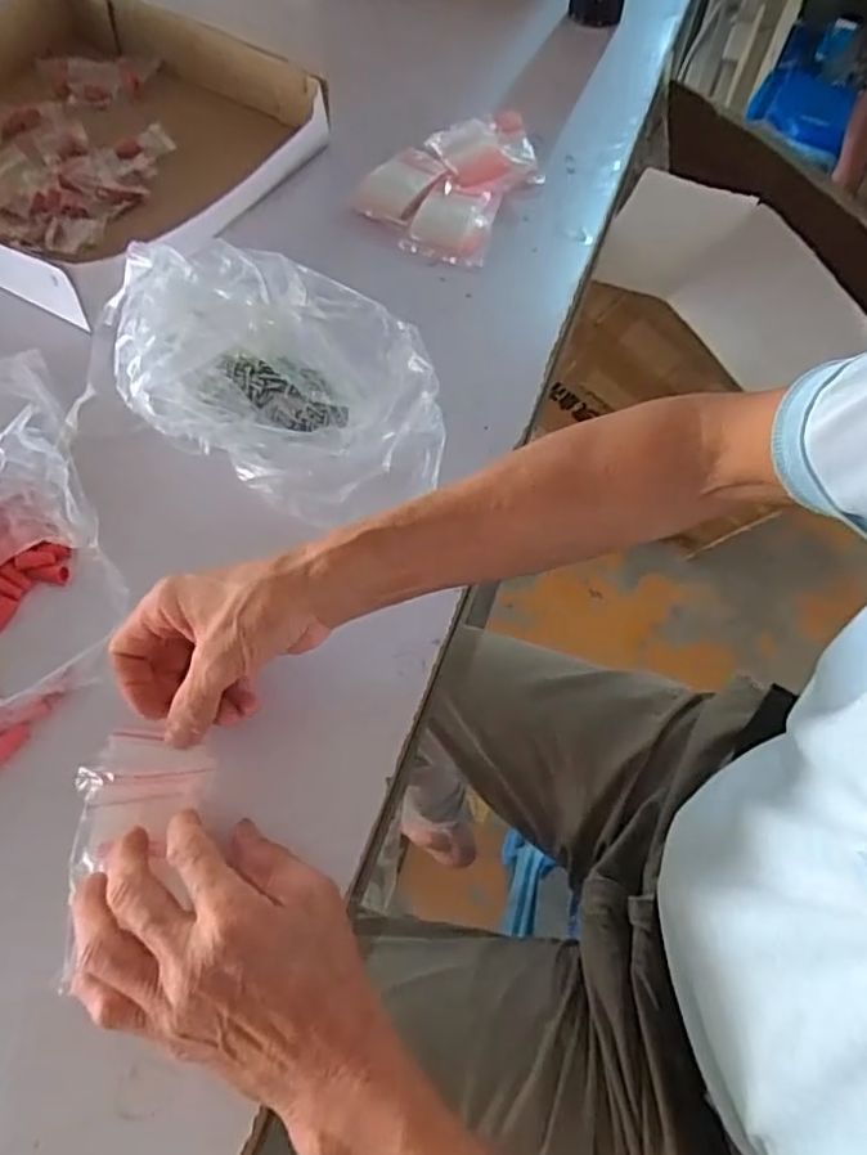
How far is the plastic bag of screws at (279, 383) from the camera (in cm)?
51.0
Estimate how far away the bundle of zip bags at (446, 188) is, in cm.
69.7
